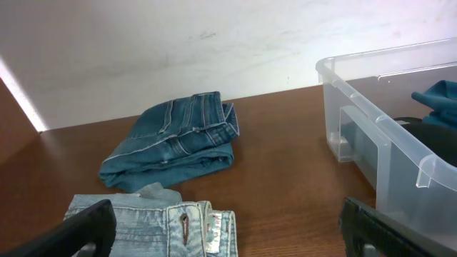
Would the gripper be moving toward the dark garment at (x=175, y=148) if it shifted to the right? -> No
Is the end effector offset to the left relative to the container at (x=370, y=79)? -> Yes
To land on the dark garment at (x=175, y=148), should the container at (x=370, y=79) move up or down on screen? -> Down
